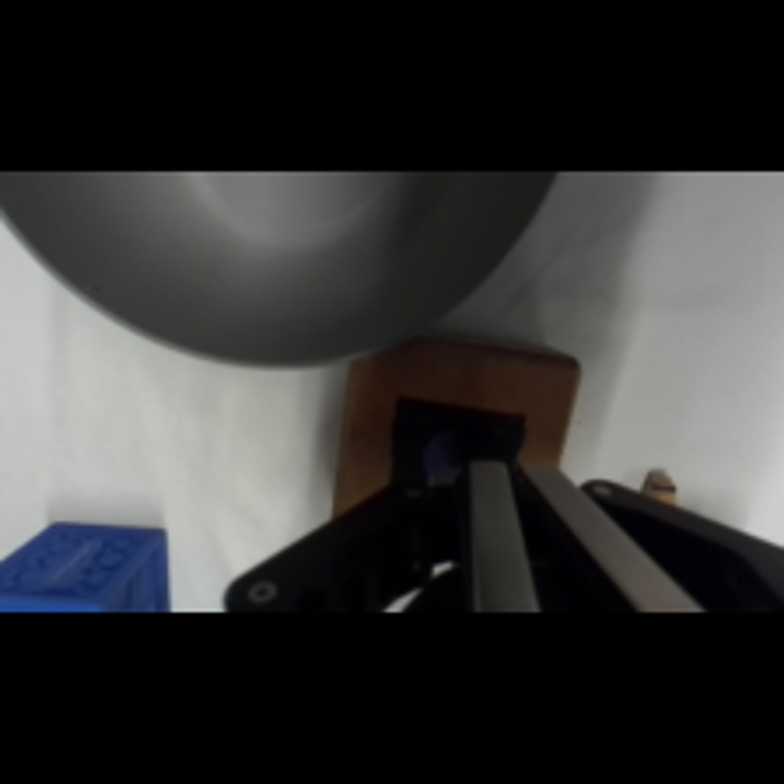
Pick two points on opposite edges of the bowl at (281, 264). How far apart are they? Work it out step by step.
True size ≈ 13.4 cm
Edges: (50, 267), (495, 267)
Apparent size = 495 - 50 = 445 px
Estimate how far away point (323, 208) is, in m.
0.18
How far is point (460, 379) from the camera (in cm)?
16.3
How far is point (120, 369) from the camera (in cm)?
19.6
